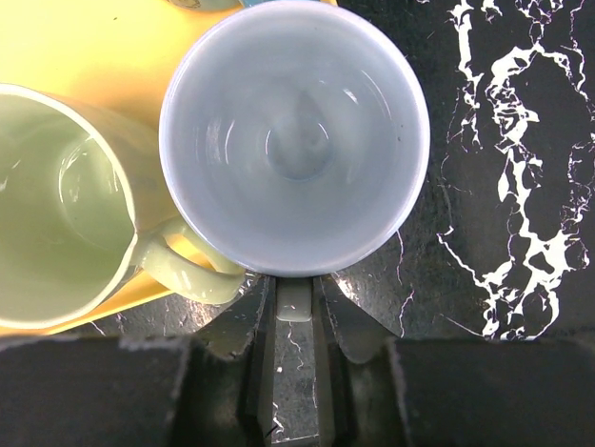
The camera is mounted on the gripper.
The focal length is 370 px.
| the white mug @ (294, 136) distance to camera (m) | 0.170 |
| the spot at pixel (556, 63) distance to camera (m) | 0.206 |
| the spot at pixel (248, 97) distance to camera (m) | 0.138 |
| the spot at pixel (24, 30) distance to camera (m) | 0.201 |
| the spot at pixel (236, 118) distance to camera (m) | 0.141 |
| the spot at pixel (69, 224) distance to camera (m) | 0.209 |
